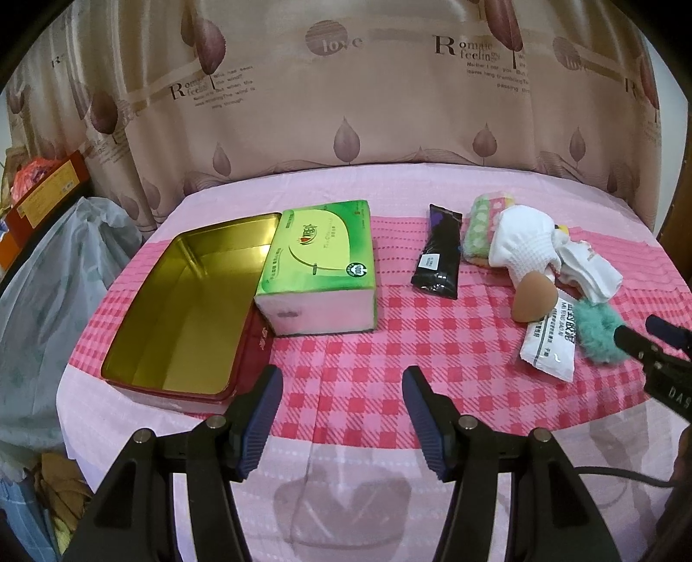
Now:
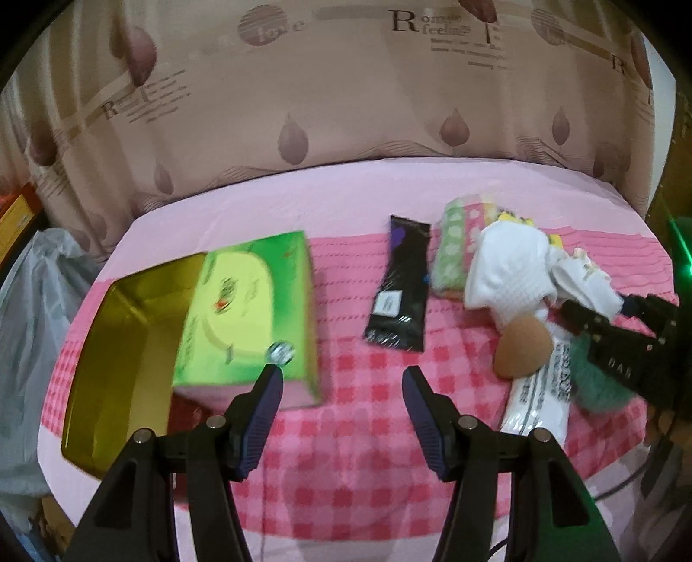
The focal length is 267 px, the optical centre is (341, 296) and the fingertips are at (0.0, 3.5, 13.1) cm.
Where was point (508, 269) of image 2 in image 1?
[521, 237]
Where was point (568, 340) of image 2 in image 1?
[571, 302]
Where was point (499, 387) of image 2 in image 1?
[516, 330]
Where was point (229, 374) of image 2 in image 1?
[313, 283]
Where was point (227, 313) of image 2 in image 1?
[310, 245]
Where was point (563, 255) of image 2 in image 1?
[568, 239]
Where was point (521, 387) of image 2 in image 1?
[534, 327]
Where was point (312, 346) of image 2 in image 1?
[375, 277]
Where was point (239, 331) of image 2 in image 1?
[322, 255]
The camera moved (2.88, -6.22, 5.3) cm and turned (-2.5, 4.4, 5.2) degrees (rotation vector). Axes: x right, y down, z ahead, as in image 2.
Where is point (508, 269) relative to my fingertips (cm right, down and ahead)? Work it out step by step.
In image 1: (521, 237)
Lens distortion: too large to triangulate
Estimated depth ≈ 17.0 cm
Right of the camera ≈ 12.4 cm
Down from the camera ≈ -2.1 cm
From the fingertips = (right, down, depth) - fingertips = (12.4, -2.1, 17.0) - (0.0, 3.5, 13.1) = (12.4, -5.6, 3.9) cm
If I closed now, would that point be between the fingertips? no
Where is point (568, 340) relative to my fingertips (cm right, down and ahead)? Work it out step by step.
In image 1: (571, 302)
Lens distortion: too large to triangulate
Estimated depth ≈ 16.4 cm
Right of the camera ≈ 19.3 cm
Down from the camera ≈ 3.8 cm
From the fingertips = (right, down, depth) - fingertips = (19.3, 3.8, 16.4) - (0.0, 3.5, 13.1) = (19.3, 0.3, 3.3) cm
If I closed now, would that point be between the fingertips? no
